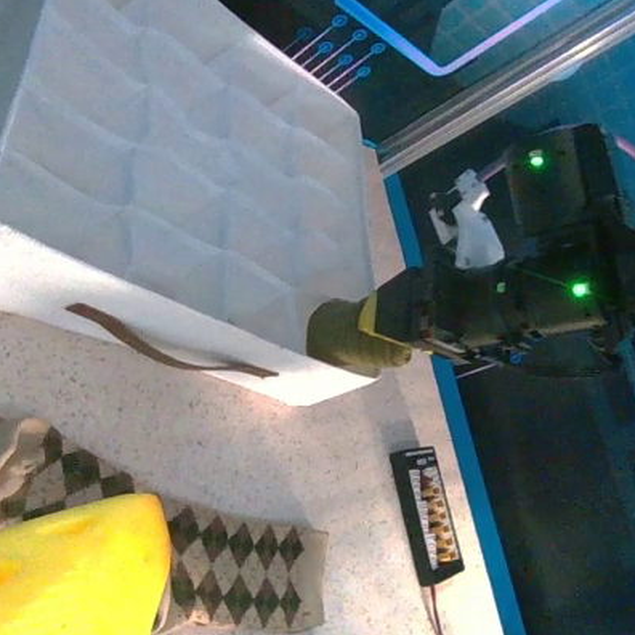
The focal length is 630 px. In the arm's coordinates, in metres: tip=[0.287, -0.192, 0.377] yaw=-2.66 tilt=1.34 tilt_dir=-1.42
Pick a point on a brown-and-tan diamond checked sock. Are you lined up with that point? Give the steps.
Brown-and-tan diamond checked sock: at (244, 574)
Spot straight below the gripper: left of the image
Error right in the image: about 0.250 m
Error up in the image: about 0.112 m
Image right, in the arm's axes = (cos(yaw), sin(yaw)) = (cos(-2.66), sin(-2.66)) = (-0.886, -0.463)
Image up, in the arm's axes = (-sin(yaw), cos(yaw)) = (0.463, -0.886)
Move = error right * image right + error up * image up = 0.250 * (-0.886, -0.463) + 0.112 * (0.463, -0.886) = (-0.170, -0.215) m
Goal = tip + move = (0.287, -0.192) + (-0.170, -0.215) = (0.117, -0.407) m
Length of the move = sqrt((-0.170)^2 + (-0.215)^2) = 0.274 m
Lined up (within 0.02 m)? 0.274 >= 0.02, so no
